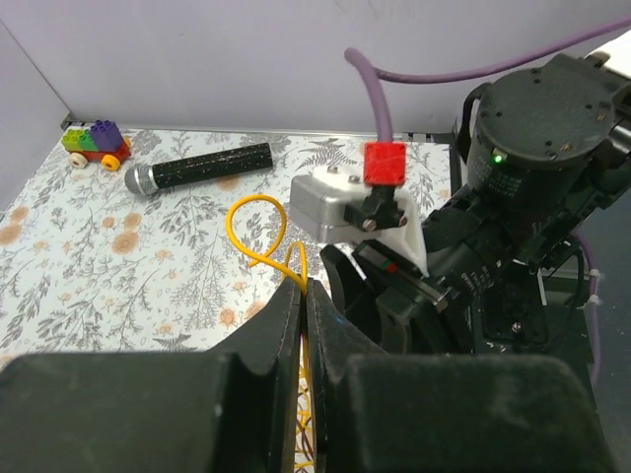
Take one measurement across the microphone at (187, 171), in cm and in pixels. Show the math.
Physical span ≈ 22.6 cm
Opposite edges: (125, 182), (271, 157)
Apparent span = √((271 − 125)² + (182 − 157)²) = 148 px
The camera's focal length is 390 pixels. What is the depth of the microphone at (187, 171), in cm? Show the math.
Depth = focal length × physical span / apparent span = 390 × 22.6 / 148 = 59.6 cm
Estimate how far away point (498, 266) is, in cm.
23.3
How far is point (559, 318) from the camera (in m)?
0.454
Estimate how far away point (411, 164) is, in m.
0.611
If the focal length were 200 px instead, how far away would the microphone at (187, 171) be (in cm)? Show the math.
Depth = focal length × physical span / apparent span = 200 × 22.6 / 148 = 30.5 cm
